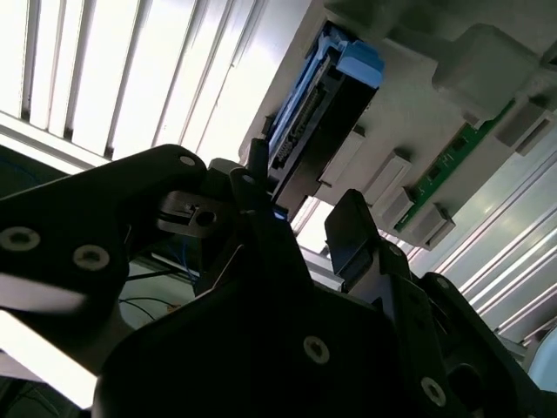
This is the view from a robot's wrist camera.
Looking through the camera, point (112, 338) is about 6.5 cm away.
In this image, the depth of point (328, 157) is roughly 14.6 cm.
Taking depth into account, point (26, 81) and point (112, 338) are 33.0 cm apart.
